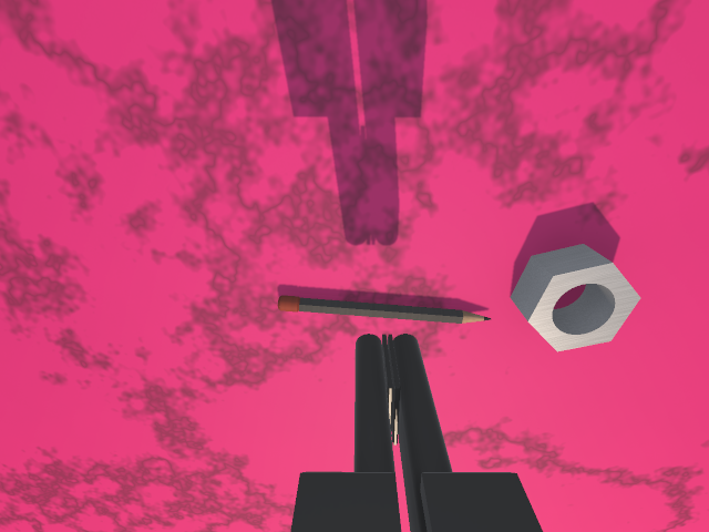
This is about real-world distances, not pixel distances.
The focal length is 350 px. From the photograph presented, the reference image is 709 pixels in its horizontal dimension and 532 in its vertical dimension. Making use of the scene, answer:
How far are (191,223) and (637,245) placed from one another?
19.6 centimetres

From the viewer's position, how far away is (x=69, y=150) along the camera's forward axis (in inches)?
5.64

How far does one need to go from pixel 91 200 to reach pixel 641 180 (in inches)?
9.03

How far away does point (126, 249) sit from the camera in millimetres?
161

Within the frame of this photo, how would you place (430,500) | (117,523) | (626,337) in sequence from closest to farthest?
(430,500) < (626,337) < (117,523)

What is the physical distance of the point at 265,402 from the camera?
0.200 m

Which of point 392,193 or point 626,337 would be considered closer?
point 392,193

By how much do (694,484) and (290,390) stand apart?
0.258 meters

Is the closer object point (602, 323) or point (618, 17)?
point (618, 17)

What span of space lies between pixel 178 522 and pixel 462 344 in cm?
23.8

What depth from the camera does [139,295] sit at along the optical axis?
0.171 m

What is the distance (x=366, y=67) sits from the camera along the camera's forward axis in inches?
5.06

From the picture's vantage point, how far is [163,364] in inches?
7.45

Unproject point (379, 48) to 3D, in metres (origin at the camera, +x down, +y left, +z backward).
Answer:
(-0.077, -0.009, -0.126)

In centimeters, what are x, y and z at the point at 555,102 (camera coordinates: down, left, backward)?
(-6.1, -7.5, -13.2)

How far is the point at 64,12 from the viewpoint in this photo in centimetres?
12.4

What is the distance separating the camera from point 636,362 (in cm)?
18.2
